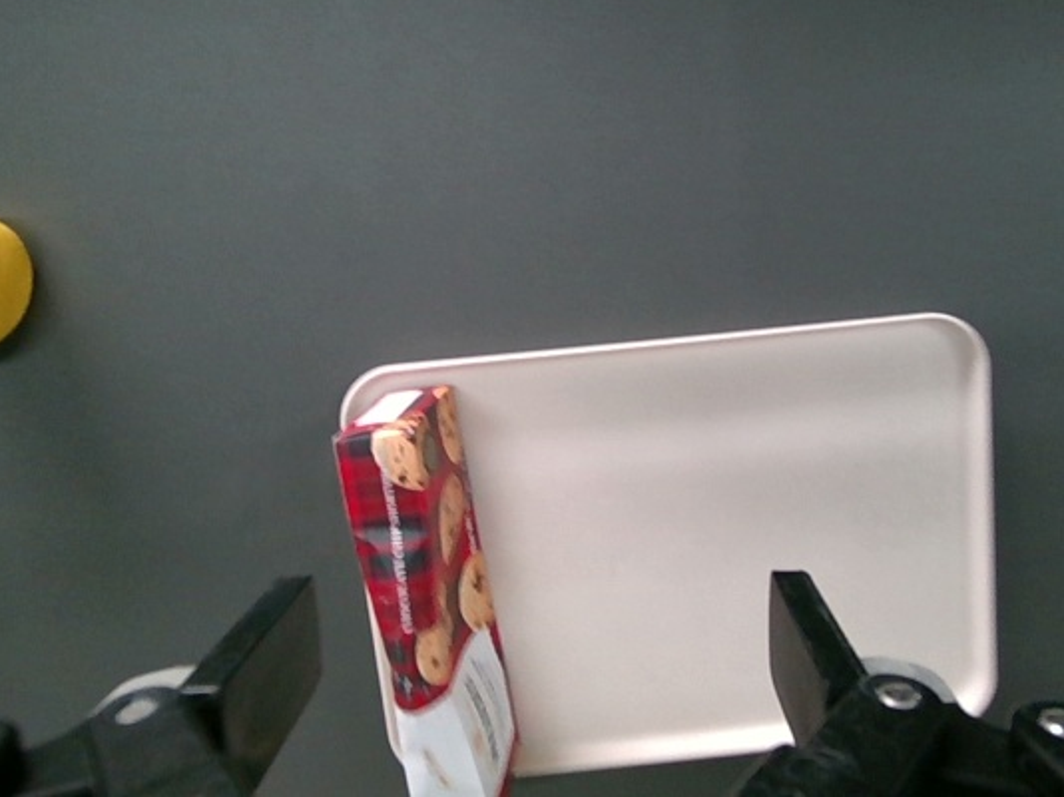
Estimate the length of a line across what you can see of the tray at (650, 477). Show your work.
Real size: about 26.4 cm
Edge pixels: (660, 341), (700, 757)
Apparent size = sqrt((700 - 660)^2 + (757 - 341)^2) = 418 px
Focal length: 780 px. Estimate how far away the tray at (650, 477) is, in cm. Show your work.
Depth = focal length * real size / apparent size = 780 * 26.4 / 418 = 49.3 cm
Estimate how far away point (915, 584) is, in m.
0.470
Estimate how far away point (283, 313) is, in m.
0.449
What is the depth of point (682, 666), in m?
0.477
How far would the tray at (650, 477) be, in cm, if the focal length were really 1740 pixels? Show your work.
Depth = focal length * real size / apparent size = 1740 * 26.4 / 418 = 109.9 cm
